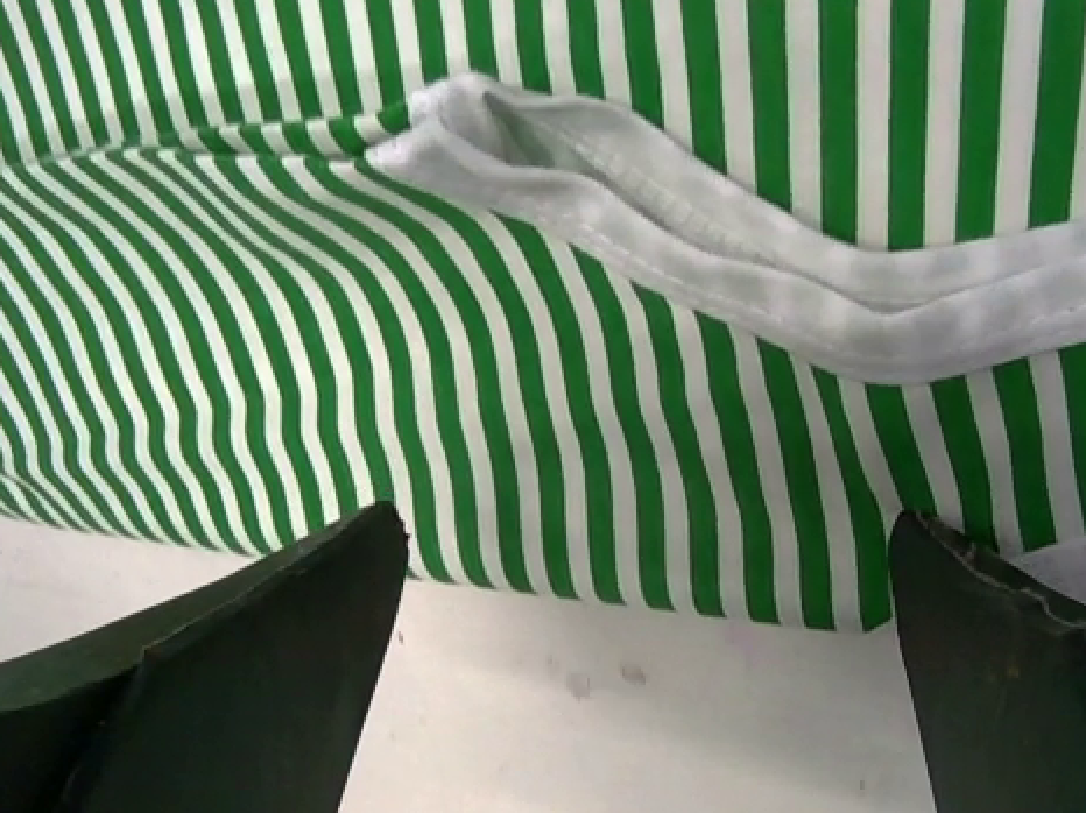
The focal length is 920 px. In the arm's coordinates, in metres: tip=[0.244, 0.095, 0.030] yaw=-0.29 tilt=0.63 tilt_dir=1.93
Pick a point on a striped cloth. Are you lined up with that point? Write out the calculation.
Striped cloth: at (220, 334)
Where the gripper would land if lowered straight down: (684, 492)
Gap right in the image ≈ -0.108 m
Gap up in the image ≈ 0.016 m
Image right, in the arm's axes = (cos(yaw), sin(yaw)) = (cos(-0.29), sin(-0.29)) = (0.958, -0.286)
Image up, in the arm's axes = (-sin(yaw), cos(yaw)) = (0.286, 0.958)
Move = gap right * image right + gap up * image up = -0.108 * (0.958, -0.286) + 0.016 * (0.286, 0.958) = (-0.099, 0.046) m
Goal = tip + move = (0.244, 0.095) + (-0.099, 0.046) = (0.145, 0.141) m
Length of the move = sqrt((-0.099)^2 + 0.046^2) = 0.109 m
Lined up (within 0.02 m)? 0.109 >= 0.02, so no
